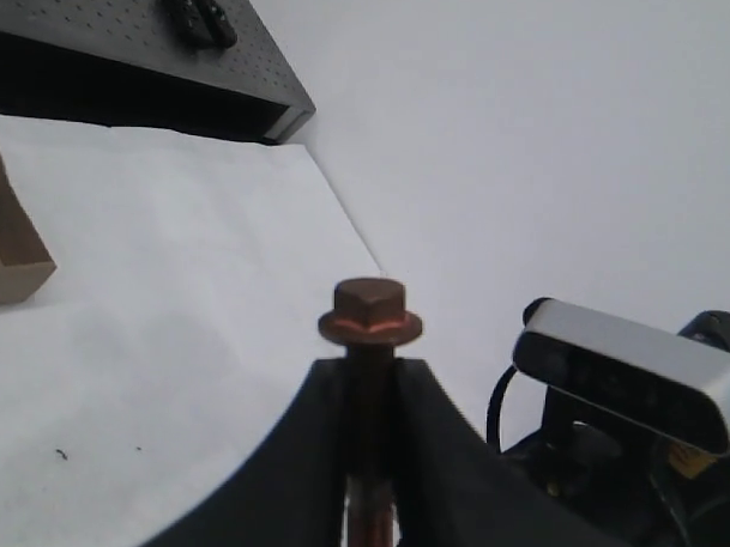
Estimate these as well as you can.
So how far is the spot at (436, 442) from the spot at (114, 192)?
(a) 190 mm
(b) 326 mm
(c) 560 mm
(c) 560 mm
Tell me: the spot at (239, 243) or the copper bolt at (370, 322), which is nearer the camera?
(a) the copper bolt at (370, 322)
(b) the spot at (239, 243)
(a) the copper bolt at (370, 322)
Looking at this photo, what's the depth of the spot at (557, 78)?
(a) 753 mm
(b) 530 mm
(a) 753 mm
Could you estimate how far the spot at (436, 442) is from the camera?
(a) 85 mm
(b) 58 mm
(c) 179 mm
(d) 123 mm
(a) 85 mm
Q: distance between the spot at (52, 206) and the copper bolt at (370, 322)?
(a) 489 mm
(b) 915 mm
(a) 489 mm
